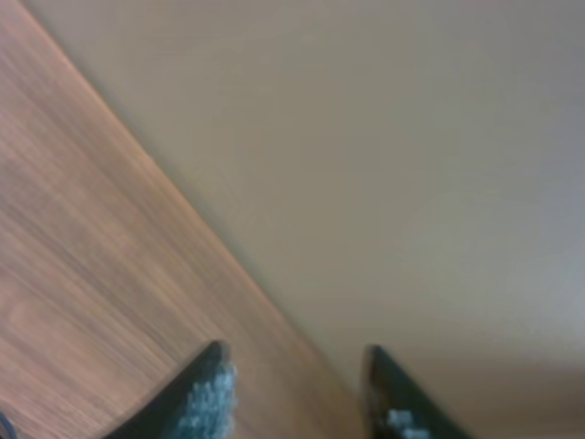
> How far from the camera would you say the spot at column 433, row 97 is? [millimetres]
About 508 mm from the camera.
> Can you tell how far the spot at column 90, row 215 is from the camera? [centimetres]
Roughly 50.6 cm from the viewpoint.
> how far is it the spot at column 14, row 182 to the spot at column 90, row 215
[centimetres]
Best guess: 8.9 cm.
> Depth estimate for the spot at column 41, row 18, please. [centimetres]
Roughly 54.8 cm from the viewpoint.
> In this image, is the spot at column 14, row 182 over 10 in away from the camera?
yep
